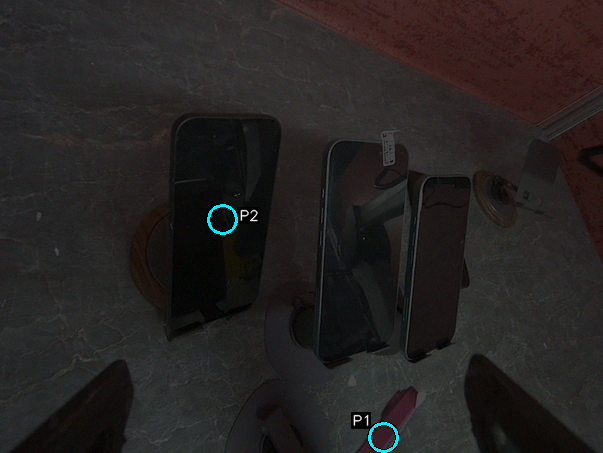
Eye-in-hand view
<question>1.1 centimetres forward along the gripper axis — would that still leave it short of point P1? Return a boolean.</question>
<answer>True</answer>
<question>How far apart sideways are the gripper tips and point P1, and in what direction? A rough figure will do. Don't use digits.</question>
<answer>Right: four centimetres</answer>
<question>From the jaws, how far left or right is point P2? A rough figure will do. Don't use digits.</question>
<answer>Left: five centimetres</answer>
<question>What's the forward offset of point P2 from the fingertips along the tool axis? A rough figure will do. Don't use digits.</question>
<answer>Thirteen centimetres</answer>
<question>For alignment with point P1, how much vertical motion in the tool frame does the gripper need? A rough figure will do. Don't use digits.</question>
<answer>Down: eight centimetres</answer>
